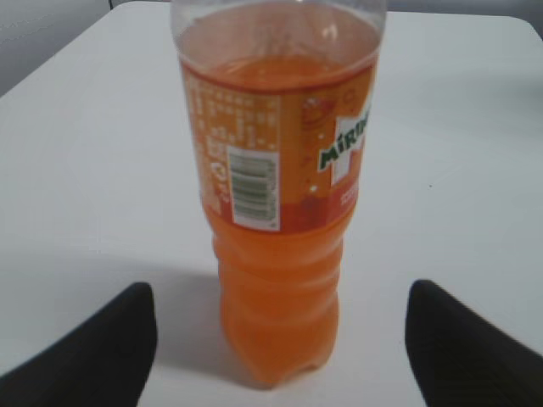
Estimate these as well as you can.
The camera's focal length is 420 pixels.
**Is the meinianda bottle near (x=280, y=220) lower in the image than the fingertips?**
No

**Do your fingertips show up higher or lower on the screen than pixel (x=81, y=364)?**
Higher

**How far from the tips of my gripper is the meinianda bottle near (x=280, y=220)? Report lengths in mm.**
About 26 mm

